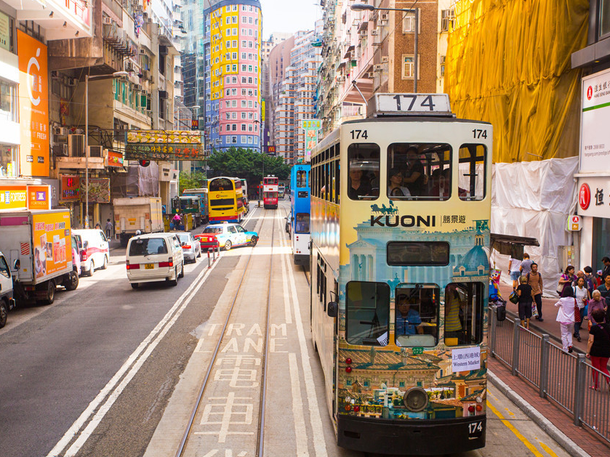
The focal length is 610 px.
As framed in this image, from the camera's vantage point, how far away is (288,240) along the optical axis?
40329 mm

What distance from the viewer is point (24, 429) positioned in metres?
8.54

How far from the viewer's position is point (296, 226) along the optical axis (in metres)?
26.1

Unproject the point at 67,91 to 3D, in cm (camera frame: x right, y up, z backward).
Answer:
(-1475, 855, -3788)

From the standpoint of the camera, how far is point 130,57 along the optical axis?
148 ft

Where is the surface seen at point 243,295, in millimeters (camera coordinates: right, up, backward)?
(-2002, -2165, -19835)

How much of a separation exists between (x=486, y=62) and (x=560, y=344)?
14289 mm

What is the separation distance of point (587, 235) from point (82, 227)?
98.8ft

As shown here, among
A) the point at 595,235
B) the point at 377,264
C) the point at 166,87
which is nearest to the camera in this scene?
the point at 377,264

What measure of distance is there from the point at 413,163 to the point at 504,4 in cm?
1861

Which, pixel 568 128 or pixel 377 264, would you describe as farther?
pixel 568 128

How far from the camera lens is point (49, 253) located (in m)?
19.0

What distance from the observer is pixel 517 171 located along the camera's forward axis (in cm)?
2207

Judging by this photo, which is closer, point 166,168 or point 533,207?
point 533,207

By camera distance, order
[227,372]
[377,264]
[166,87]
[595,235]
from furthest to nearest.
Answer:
[166,87] → [595,235] → [227,372] → [377,264]

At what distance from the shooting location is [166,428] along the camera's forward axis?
8623 millimetres

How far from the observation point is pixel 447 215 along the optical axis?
281 inches

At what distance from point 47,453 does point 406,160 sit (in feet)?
19.0

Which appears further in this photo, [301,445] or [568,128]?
[568,128]

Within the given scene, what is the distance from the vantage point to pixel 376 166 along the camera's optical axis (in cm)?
720

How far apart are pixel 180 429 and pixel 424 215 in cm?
455

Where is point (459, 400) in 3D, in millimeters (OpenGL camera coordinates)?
(1818, -2025, -7260)

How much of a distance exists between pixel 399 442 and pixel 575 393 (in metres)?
3.22
